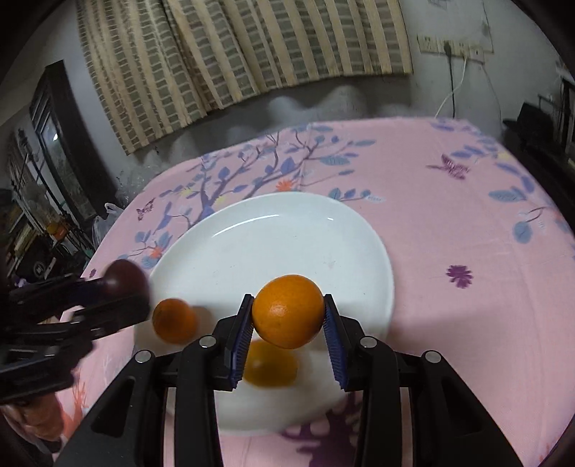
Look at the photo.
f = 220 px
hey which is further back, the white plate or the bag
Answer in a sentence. Between the bag and the white plate, the one that lies farther from the camera is the bag.
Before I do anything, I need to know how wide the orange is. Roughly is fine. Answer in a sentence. The width of the orange is 37 mm.
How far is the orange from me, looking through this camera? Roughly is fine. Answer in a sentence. The depth of the orange is 96 mm.
